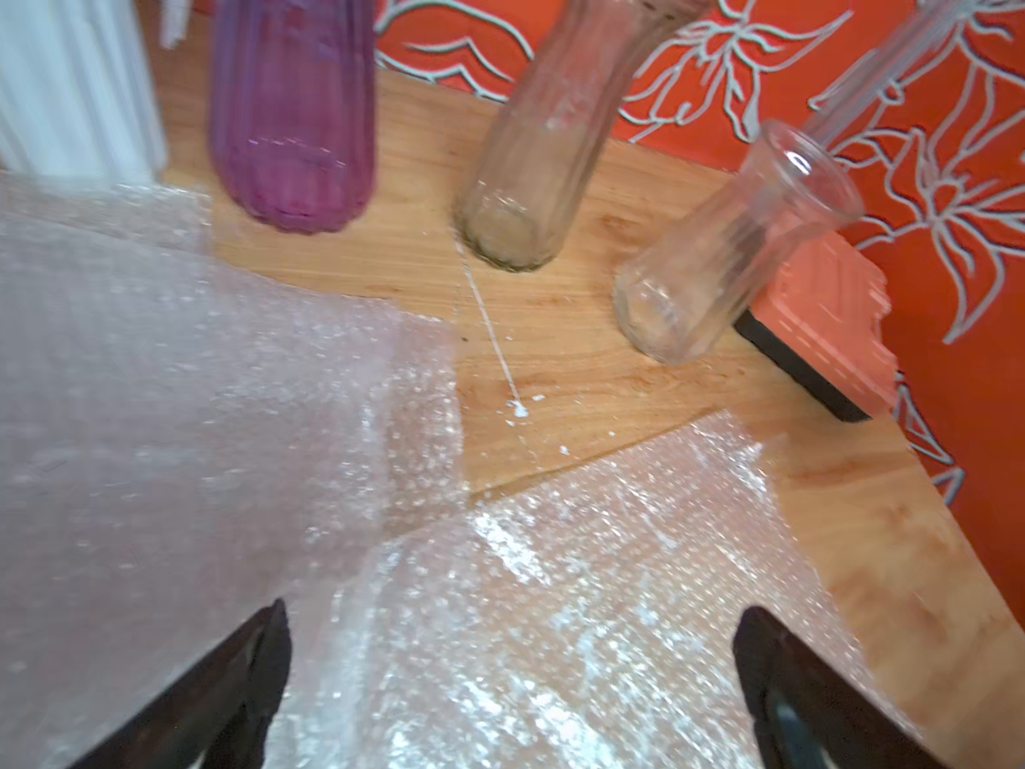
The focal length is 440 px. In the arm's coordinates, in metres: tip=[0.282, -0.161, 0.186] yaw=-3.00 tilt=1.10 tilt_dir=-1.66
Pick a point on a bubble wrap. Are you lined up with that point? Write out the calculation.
Bubble wrap: at (536, 628)
Going straight down, the gripper lands at: (382, 661)
Gap right in the picture ≈ 0.086 m
Gap up in the picture ≈ 0.017 m
Picture right, in the arm's axes = (cos(yaw), sin(yaw)) = (cos(-3.00), sin(-3.00)) = (-0.990, -0.141)
Picture up, in the arm's axes = (-sin(yaw), cos(yaw)) = (0.141, -0.990)
Move = gap right * picture right + gap up * picture up = 0.086 * (-0.990, -0.141) + 0.017 * (0.141, -0.990) = (-0.083, -0.029) m
Goal = tip + move = (0.282, -0.161) + (-0.083, -0.029) = (0.199, -0.190) m
Distance to move = sqrt((-0.083)^2 + (-0.029)^2) = 0.088 m
Lined up (within 0.02 m)? 0.088 >= 0.02, so no
